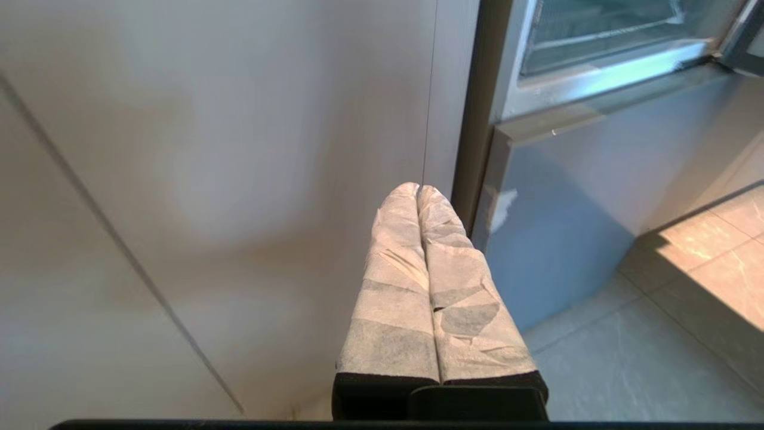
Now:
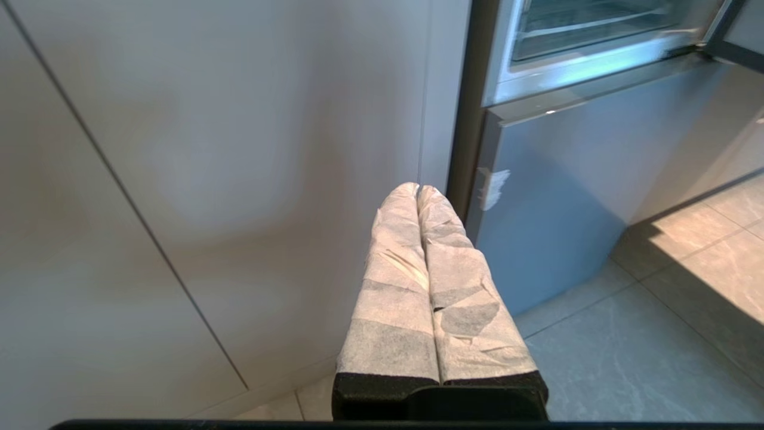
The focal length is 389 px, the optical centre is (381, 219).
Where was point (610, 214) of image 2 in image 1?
[619, 229]
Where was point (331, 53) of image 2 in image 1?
[328, 70]
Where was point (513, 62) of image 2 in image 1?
[522, 76]
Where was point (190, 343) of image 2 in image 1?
[179, 371]
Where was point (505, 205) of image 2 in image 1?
[512, 225]
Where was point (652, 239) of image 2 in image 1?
[660, 250]
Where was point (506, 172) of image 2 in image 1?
[514, 191]
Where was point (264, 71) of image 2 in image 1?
[254, 91]
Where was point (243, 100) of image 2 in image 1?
[232, 122]
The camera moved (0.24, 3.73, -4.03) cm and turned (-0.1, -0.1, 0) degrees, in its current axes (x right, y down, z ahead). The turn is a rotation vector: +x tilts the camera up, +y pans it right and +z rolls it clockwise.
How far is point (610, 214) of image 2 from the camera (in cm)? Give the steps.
Same point in image 1: (619, 229)
Lens distortion: small
Without the rotation = (619, 229) rotated by (0.1, 0.1, 0) degrees = (620, 228)
Disparity in y = 228 − 214 = 14 px
Pixels from centre = 228 − 219 = 9 px
Depth = (focal length × move down − pixels from centre × move ahead) ÷ disparity = (389 × 3.73 − 9 × (-4.03)) ÷ 14 = (1450.97 − (-36.27)) ÷ 14 = 1487.24 ÷ 14 = 106.2 cm
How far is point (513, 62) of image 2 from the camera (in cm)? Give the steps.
Same point in image 1: (522, 76)
Lens distortion: small
Without the rotation = (522, 76) rotated by (0.1, 0.1, 0) degrees = (523, 75)
Disparity in y = 75 − 62 = 13 px
Pixels from centre = 75 − 219 = -144 px
Depth = (focal length × move down − pixels from centre × move ahead) ÷ disparity = (389 × 3.73 − (-144) × (-4.03)) ÷ 13 = (1450.97 − 580.32) ÷ 13 = 870.65 ÷ 13 = 67.0 cm
